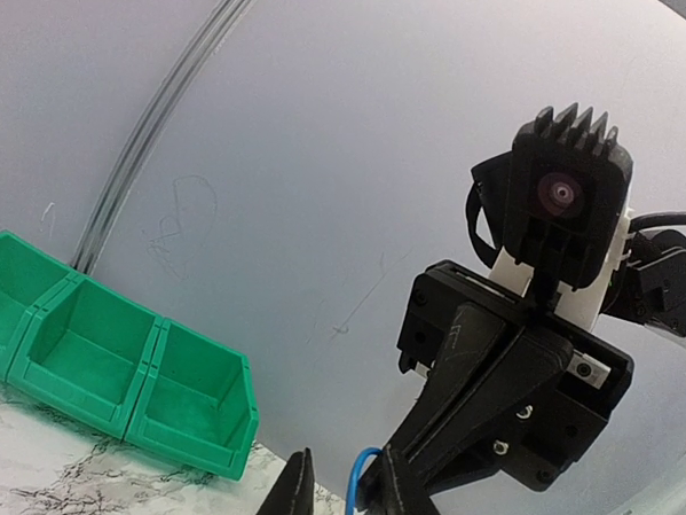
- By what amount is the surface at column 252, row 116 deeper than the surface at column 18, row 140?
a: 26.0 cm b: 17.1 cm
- b
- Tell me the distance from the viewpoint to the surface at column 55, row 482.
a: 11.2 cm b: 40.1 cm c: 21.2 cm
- c
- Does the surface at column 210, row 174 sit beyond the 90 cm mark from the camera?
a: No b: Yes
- a
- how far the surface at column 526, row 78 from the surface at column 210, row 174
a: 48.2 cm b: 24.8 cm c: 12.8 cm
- a
